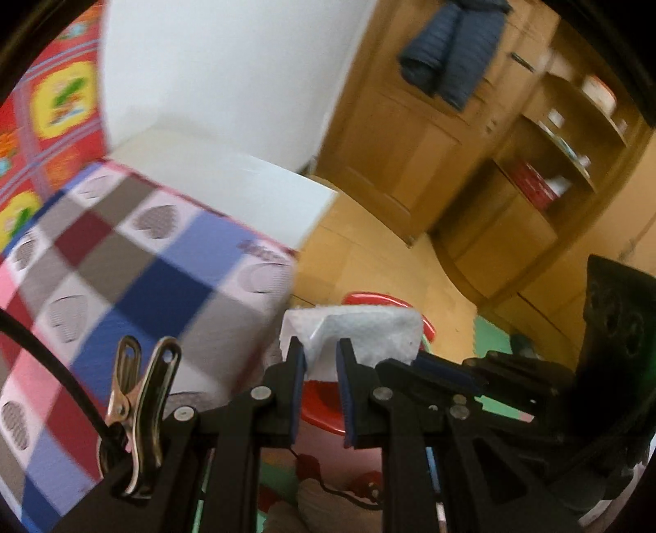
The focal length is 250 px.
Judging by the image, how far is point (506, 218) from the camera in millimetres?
1017

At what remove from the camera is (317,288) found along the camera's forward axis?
1177 millimetres

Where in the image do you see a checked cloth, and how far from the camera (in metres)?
(123, 267), 0.197 metres

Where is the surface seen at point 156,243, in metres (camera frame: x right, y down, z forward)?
(-0.168, -0.039, 0.222)

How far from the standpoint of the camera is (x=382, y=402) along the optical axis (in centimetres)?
7.3

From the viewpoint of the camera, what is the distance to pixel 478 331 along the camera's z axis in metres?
1.328

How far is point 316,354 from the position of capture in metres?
0.126

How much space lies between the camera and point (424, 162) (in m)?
1.188

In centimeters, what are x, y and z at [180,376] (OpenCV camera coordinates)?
(-10.7, 7.5, 16.5)

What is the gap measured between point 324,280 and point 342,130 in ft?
3.222

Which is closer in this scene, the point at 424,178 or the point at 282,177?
the point at 282,177

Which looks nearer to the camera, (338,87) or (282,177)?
(282,177)

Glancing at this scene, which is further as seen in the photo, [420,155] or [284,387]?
[420,155]

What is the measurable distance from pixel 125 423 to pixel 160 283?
184 mm

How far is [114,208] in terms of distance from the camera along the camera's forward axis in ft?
0.748

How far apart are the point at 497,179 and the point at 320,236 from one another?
1.068 m

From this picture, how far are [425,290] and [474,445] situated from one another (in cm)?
145.2

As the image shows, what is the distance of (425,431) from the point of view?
0.203 feet
